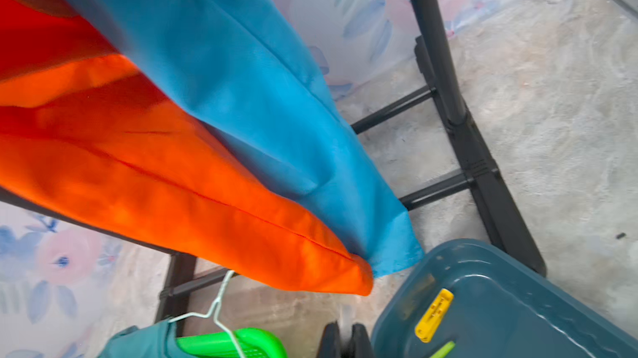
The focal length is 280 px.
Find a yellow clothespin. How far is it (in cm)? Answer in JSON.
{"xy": [427, 325], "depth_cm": 29.5}
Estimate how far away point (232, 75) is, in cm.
15.4
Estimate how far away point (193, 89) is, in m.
0.143
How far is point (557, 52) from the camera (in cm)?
39.9
